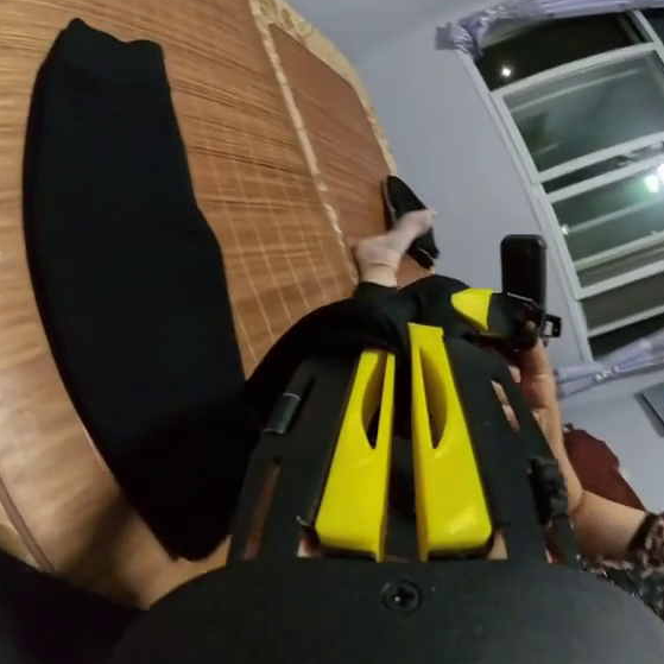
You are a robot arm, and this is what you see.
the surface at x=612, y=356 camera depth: 2.08 m
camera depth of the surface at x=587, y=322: 2.31 m
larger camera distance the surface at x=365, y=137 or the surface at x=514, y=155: the surface at x=514, y=155
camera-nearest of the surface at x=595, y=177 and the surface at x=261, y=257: the surface at x=261, y=257
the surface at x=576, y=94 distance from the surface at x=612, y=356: 2.32 m
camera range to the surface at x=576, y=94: 1.91 m
